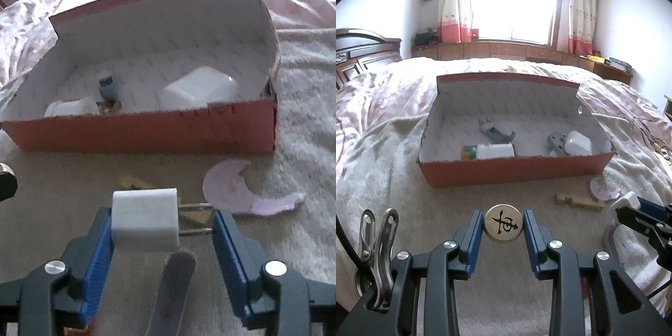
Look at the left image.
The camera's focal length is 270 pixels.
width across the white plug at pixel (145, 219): 0.027 m
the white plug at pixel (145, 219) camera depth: 0.106 m
